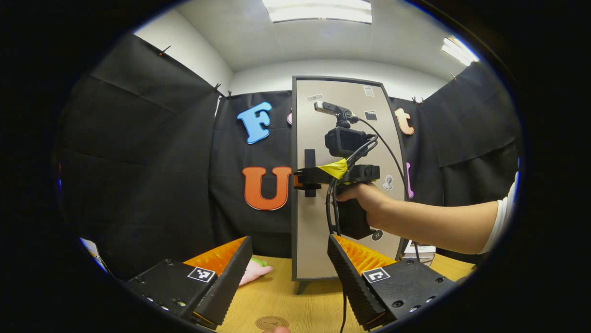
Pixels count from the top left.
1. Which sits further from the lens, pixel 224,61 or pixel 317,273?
Pixel 224,61.
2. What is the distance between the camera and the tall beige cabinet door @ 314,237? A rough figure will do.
Approx. 40 cm.
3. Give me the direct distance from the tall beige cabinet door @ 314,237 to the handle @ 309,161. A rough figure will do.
Approx. 26 cm.
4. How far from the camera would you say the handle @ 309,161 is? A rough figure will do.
Approx. 45 cm.
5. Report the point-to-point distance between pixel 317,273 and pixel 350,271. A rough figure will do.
Approx. 43 cm.
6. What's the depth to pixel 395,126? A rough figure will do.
Approx. 46 cm.
